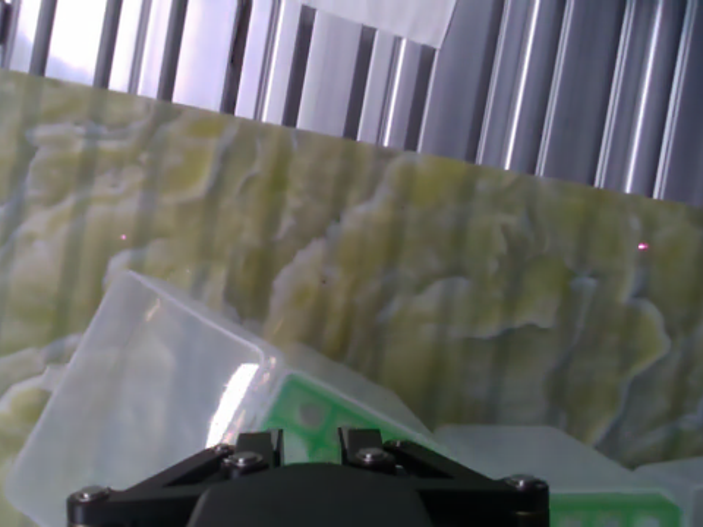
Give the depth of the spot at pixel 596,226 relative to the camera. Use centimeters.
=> 43.7 centimeters, roughly.
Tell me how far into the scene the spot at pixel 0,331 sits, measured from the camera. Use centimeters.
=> Roughly 40.6 centimeters from the viewpoint.
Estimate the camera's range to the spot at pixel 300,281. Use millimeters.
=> It's roughly 421 millimeters from the lens.
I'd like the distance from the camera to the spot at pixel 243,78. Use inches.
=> Roughly 16.4 inches from the viewpoint.
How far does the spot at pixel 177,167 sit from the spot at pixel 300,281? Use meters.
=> roughly 0.106 meters
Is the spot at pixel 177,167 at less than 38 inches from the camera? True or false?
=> true
